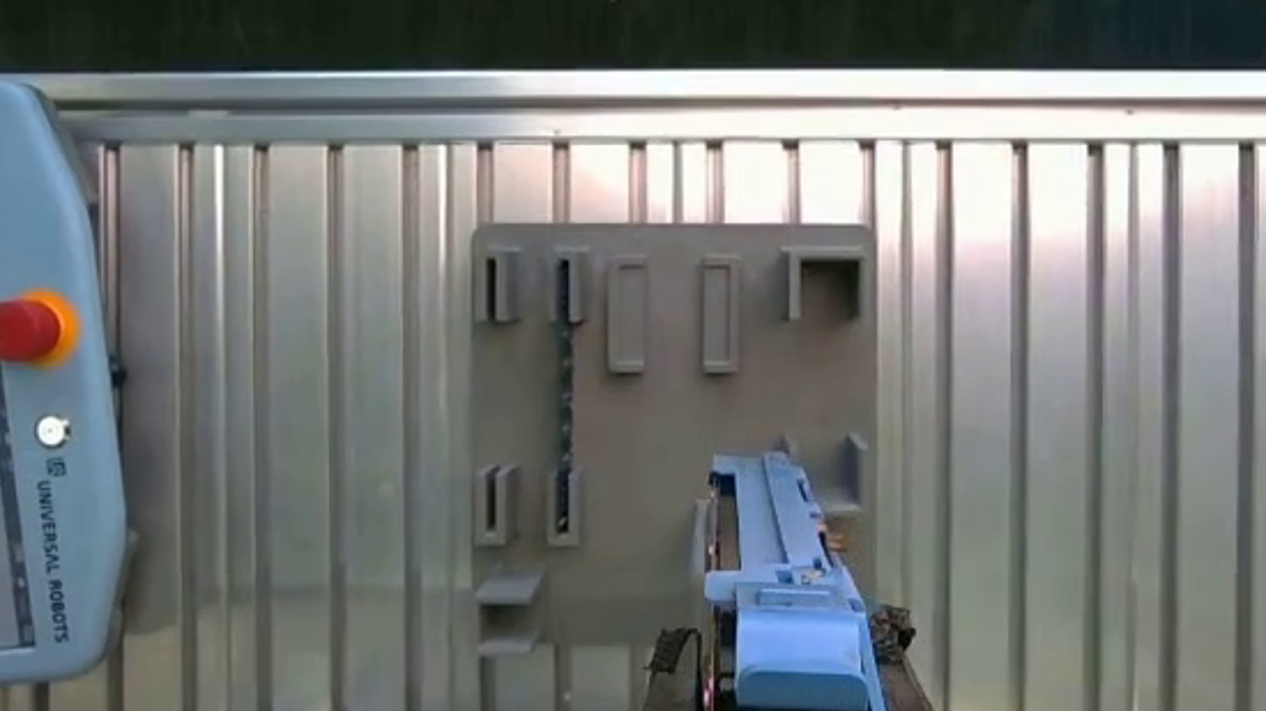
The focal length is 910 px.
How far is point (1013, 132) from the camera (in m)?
0.47
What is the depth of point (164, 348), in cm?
47.3
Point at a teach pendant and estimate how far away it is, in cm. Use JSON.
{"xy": [35, 419], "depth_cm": 43.4}
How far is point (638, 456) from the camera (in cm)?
46.5
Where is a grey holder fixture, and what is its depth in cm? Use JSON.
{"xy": [654, 419], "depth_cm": 46.4}
